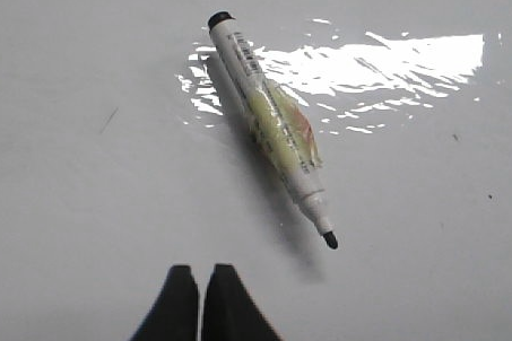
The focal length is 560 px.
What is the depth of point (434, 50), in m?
0.314
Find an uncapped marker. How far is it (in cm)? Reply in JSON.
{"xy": [271, 124], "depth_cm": 26.5}
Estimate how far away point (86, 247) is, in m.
0.266
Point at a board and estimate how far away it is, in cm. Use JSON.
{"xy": [9, 182], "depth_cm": 27.7}
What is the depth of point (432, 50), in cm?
31.4
